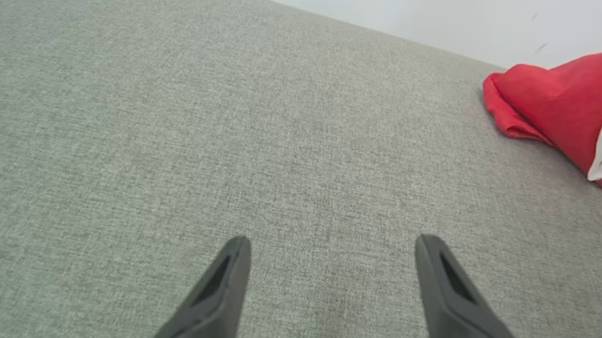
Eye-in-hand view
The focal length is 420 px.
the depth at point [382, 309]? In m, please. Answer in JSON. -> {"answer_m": 0.155}
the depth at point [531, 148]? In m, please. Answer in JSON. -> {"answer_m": 0.265}
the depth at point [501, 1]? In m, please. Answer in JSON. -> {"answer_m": 0.584}
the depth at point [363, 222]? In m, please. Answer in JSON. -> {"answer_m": 0.186}
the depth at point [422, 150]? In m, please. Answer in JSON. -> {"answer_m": 0.236}
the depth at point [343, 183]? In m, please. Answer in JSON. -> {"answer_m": 0.202}
